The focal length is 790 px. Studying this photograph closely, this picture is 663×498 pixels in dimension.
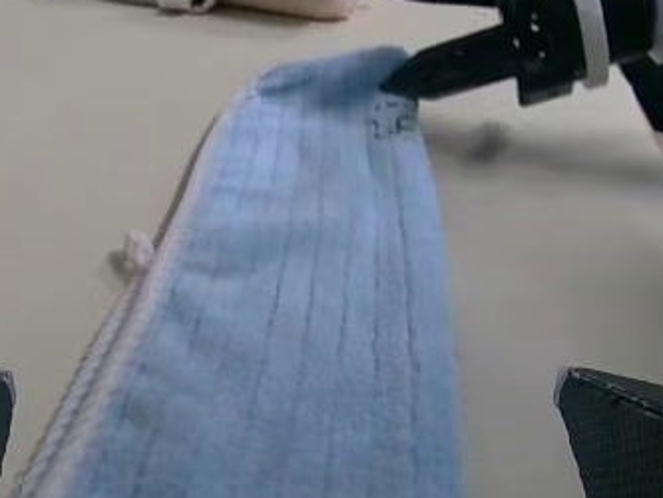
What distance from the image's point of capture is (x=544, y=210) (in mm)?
411

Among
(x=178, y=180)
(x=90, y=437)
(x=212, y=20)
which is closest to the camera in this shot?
(x=90, y=437)

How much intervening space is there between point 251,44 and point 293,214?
307 millimetres

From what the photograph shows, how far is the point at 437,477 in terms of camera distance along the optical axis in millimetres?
223

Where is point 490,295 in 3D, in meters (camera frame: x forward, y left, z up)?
(0.327, -0.063, -0.019)

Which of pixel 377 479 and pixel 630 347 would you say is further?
pixel 630 347

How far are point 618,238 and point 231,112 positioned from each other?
0.688 feet

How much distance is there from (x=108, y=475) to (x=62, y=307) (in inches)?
3.77

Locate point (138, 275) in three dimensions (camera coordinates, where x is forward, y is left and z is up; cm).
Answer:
(29.5, 7.4, -1.0)

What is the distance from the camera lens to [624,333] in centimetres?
31.8

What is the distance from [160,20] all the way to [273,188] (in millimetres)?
350

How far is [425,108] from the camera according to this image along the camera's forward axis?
52.1cm

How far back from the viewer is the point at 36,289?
11.01 inches

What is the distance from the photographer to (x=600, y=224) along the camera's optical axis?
407 mm

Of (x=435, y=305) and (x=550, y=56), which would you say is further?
(x=550, y=56)

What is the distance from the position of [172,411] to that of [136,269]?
91mm

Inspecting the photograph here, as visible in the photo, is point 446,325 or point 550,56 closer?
point 446,325

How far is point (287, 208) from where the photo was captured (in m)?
0.354

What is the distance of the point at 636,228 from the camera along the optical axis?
40.9cm

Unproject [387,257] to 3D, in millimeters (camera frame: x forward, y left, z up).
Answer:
(328, -22, -4)

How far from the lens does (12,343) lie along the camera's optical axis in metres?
0.250

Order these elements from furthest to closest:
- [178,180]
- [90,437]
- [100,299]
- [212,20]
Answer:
[212,20], [178,180], [100,299], [90,437]

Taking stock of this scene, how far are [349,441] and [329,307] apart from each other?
7.1 cm
